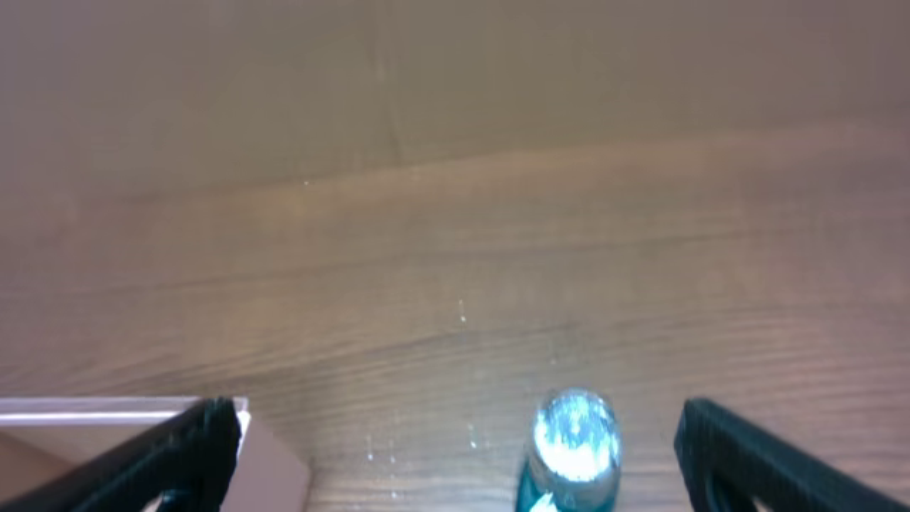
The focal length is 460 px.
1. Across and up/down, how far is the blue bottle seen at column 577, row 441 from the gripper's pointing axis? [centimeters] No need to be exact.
right by 4 / down by 5
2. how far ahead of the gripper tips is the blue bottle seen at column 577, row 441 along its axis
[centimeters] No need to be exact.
4
